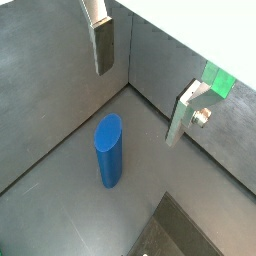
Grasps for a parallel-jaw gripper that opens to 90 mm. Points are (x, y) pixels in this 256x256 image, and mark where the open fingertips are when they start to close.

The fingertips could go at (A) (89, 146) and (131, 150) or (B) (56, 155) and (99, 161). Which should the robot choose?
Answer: A

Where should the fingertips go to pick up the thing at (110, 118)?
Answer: [[91, 145], [128, 147]]

